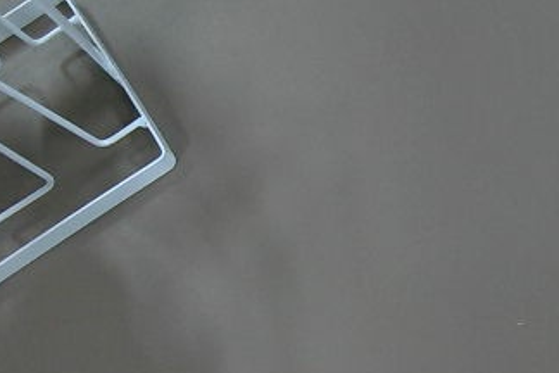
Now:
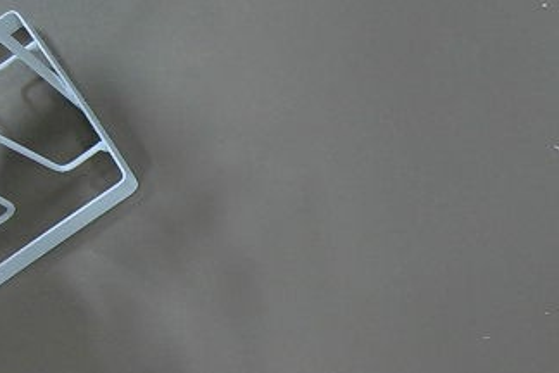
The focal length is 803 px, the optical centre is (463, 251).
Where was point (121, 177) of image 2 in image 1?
[160, 153]
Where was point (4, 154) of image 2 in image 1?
[45, 126]
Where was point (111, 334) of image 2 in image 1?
[147, 308]
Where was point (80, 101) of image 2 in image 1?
[120, 76]
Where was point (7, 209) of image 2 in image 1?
[47, 182]
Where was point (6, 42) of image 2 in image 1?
[51, 13]
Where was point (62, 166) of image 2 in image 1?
[102, 141]
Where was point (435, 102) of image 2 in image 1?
[473, 87]
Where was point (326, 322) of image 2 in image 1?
[361, 302]
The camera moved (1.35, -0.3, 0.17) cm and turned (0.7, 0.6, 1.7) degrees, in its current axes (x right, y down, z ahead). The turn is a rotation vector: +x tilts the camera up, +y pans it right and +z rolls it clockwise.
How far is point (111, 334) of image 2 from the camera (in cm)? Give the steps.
Same point in image 1: (147, 308)
Lens distortion: small
Without the rotation = (147, 308) rotated by (-0.7, -0.6, -1.7) degrees = (139, 328)
Parallax in x = 139 - 111 = 28 px
Pixels from centre = 139 - 463 = -324 px
Depth = (focal length · move right - pixels from centre · move ahead) / parallax = (803 · 1.35 - (-324) · 0.17) / 28 = (1084.05 - (-55.08)) / 28 = 1139.13 / 28 = 40.7 cm
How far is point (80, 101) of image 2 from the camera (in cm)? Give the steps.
Same point in image 1: (120, 76)
Lens distortion: small
Without the rotation = (120, 76) rotated by (-0.7, -0.6, -1.7) degrees = (106, 96)
Parallax in x = 106 - 80 = 26 px
Pixels from centre = 106 - 463 = -357 px
Depth = (focal length · move right - pixels from centre · move ahead) / parallax = (803 · 1.35 - (-357) · 0.17) / 26 = (1084.05 - (-60.69)) / 26 = 1144.74 / 26 = 44.0 cm
